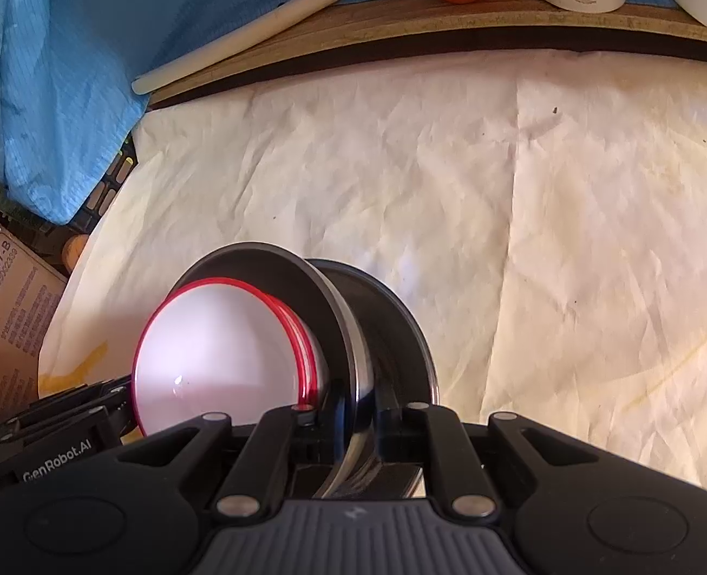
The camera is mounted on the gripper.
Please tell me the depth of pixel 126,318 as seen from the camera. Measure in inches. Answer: Roughly 12.3 in.
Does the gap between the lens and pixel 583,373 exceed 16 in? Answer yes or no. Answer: No.
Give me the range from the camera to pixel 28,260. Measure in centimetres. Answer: Roughly 31.2 cm.
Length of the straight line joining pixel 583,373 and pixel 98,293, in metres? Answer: Roughly 0.399 m.
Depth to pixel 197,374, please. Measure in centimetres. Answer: Roughly 14.7 cm.
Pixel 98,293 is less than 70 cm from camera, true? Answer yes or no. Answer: Yes.
